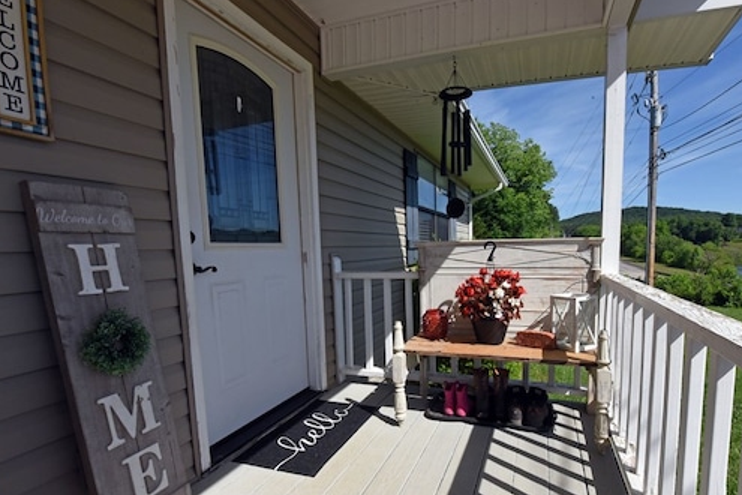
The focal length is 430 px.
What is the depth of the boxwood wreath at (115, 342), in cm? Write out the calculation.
Endpoints: (137, 316), (95, 371)
Actual span ≈ 22.1 cm
Apparent span = √((137 − 95)² + (371 − 316)²) = 69 px
Distance = focal length × actual span ÷ apparent span = 430 × 22.1 ÷ 69 = 137.7 cm
